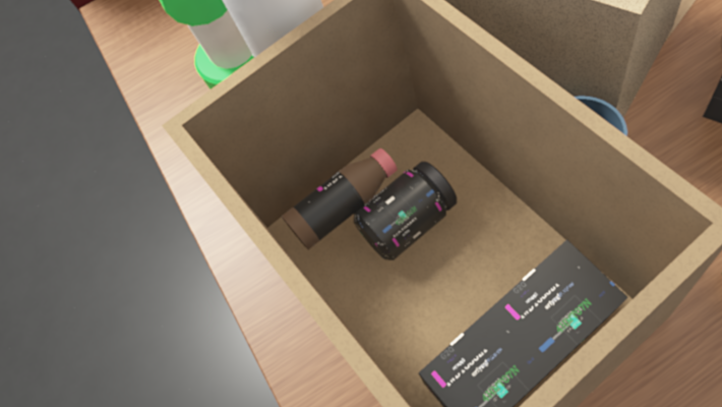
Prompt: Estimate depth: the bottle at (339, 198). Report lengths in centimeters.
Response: 62.9 cm from the camera.

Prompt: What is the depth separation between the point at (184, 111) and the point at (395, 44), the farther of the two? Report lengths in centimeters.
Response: Close to 10.1 cm.

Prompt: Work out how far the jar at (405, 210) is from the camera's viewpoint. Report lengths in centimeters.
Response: The depth is 63.5 cm.

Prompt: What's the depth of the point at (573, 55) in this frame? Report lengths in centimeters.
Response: Somewhere near 58.4 cm.

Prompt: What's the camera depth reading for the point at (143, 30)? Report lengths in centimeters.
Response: I'd say 93.4 cm.

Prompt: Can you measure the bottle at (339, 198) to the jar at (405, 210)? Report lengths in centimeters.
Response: approx 6.9 cm

